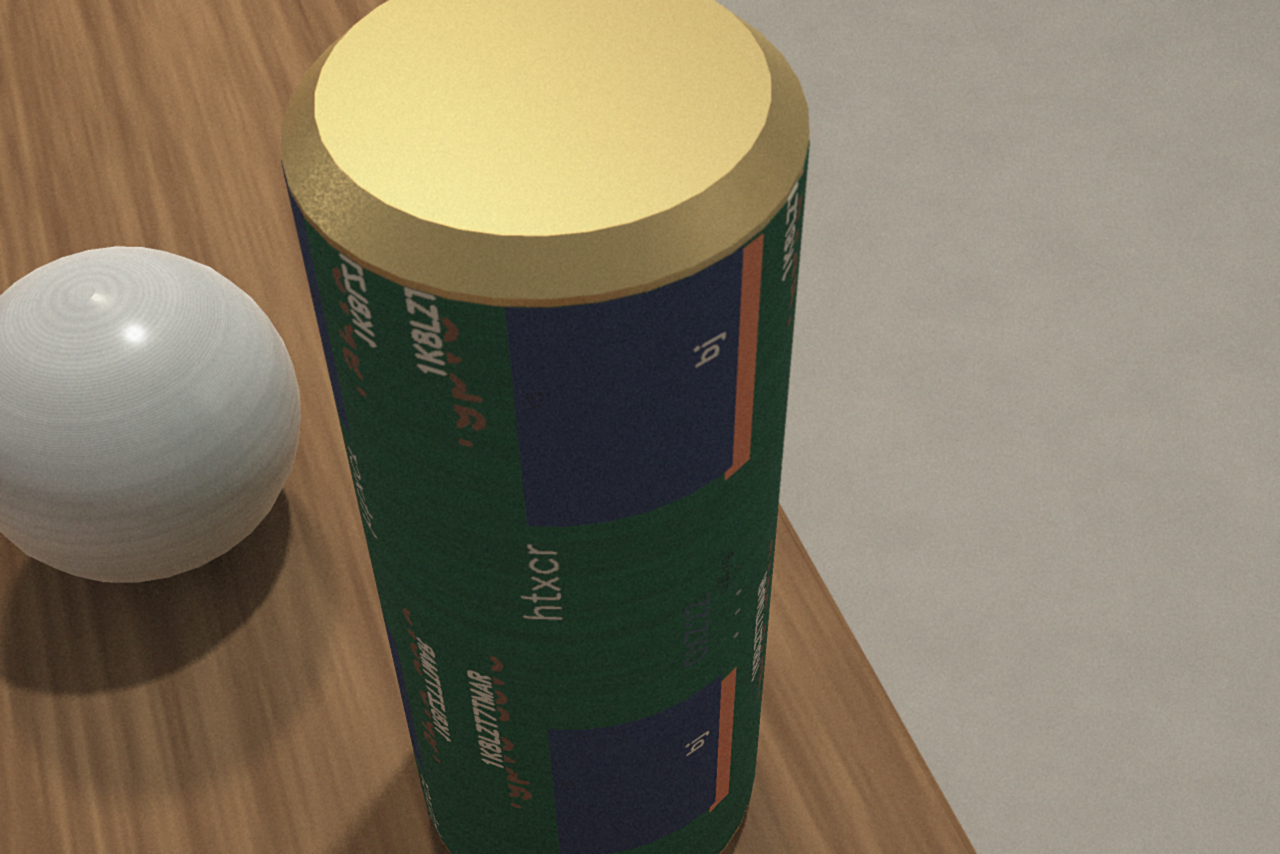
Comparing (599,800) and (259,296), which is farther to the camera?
(259,296)

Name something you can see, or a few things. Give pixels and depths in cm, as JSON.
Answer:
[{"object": "can", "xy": [562, 395], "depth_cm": 15.3}]

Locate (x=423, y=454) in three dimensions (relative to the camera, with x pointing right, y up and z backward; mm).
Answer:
(-22, -3, -164)

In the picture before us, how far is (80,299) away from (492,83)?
11.8cm

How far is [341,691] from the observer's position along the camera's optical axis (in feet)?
0.88

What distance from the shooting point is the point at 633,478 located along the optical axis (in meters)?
0.16

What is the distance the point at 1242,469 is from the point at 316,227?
1031 mm

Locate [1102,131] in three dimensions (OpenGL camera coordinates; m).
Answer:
(0.384, 0.245, -1.328)

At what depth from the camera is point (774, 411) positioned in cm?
17.7

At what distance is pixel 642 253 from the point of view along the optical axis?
0.474 feet

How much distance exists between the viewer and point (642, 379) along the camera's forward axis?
0.15 m

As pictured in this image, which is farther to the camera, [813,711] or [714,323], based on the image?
[813,711]

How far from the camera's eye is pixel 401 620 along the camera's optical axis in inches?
7.79

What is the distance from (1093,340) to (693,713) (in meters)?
1.02

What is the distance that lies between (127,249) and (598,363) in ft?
0.47

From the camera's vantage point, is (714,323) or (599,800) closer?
(714,323)

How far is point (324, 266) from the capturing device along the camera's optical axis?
0.15 m

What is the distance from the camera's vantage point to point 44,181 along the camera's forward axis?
0.36 metres
